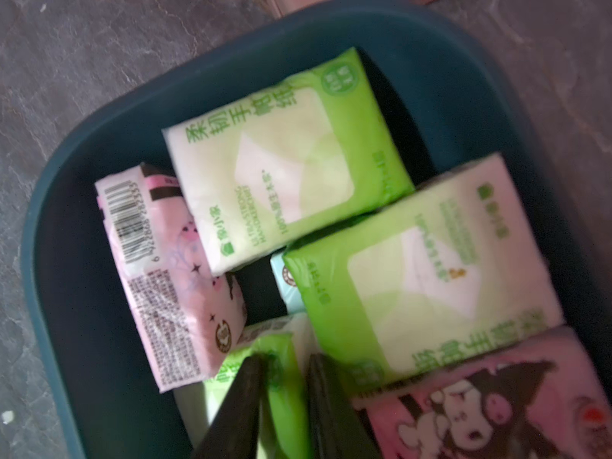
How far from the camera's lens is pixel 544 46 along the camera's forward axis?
0.152m

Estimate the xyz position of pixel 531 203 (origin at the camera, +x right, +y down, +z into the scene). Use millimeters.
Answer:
(69, -8, 87)

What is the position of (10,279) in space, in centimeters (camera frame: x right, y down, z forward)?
(-17.8, 2.8, 13.8)

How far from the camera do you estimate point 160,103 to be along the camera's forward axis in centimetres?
8.1

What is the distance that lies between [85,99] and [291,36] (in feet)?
0.475

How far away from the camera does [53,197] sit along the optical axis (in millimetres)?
77

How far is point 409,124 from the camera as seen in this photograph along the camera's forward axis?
111mm

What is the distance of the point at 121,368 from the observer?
91 mm

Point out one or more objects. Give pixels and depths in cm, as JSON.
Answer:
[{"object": "barcoded pink packet", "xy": [165, 278], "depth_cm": 8.5}, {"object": "storage box", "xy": [38, 278], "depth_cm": 7.5}, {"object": "green packet", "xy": [280, 402], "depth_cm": 7.9}]

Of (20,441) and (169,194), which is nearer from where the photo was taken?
(169,194)

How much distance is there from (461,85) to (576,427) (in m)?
0.103

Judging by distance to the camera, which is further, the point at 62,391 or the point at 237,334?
the point at 237,334

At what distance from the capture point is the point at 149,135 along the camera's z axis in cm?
8.6

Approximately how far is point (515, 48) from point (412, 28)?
0.364ft

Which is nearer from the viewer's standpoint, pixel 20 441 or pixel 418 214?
pixel 418 214

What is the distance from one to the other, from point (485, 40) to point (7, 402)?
13.18 inches

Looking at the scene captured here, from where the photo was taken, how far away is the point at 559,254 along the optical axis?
3.40 inches

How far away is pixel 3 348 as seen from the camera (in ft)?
0.447
